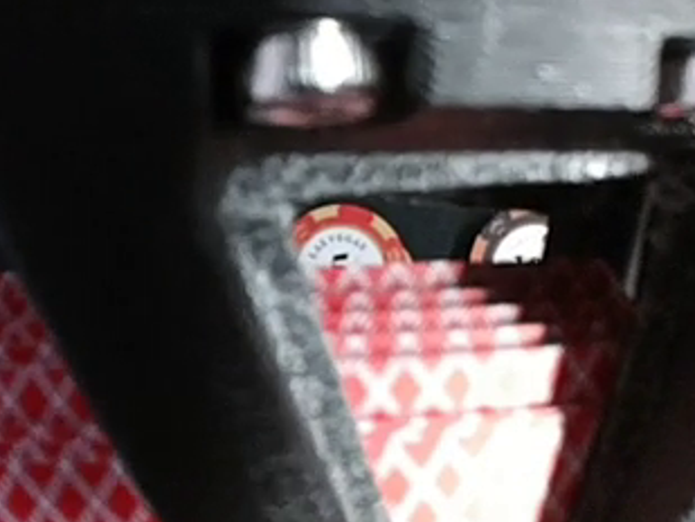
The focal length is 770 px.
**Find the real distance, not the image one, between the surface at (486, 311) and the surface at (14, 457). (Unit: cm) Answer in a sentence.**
distance from the surface at (486, 311) to the surface at (14, 457) is roughly 3.9 cm

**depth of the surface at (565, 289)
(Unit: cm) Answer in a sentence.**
The surface at (565, 289) sits 5.9 cm from the camera.

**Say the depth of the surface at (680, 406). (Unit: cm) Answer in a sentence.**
The surface at (680, 406) sits 4.9 cm from the camera.

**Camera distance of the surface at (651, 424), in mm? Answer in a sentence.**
Along the camera's viewing axis, the surface at (651, 424) is 51 mm out.

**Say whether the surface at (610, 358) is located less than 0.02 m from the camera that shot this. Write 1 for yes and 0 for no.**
0

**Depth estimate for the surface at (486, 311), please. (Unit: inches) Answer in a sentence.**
Looking through the camera, the surface at (486, 311) is about 2.3 in away.

